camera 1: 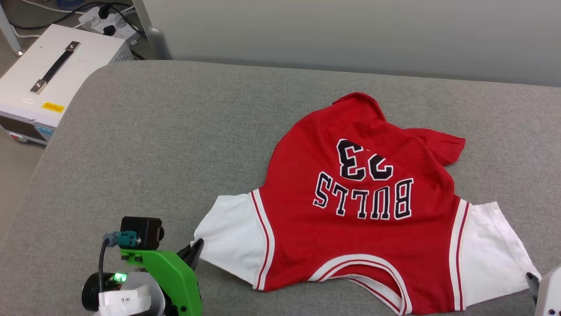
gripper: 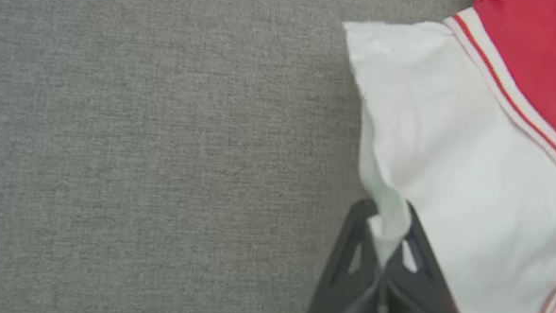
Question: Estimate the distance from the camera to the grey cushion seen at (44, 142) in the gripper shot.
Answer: Depth: 0.195 meters.

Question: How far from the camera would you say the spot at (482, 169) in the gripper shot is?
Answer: About 0.150 meters.

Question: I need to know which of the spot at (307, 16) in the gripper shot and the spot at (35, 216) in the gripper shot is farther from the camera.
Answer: The spot at (307, 16) in the gripper shot is more distant.

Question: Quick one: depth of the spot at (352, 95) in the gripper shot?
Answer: The spot at (352, 95) in the gripper shot sits about 0.203 meters away.

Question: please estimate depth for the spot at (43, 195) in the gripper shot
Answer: Around 0.189 meters.

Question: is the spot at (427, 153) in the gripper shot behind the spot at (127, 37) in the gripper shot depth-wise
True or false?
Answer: False

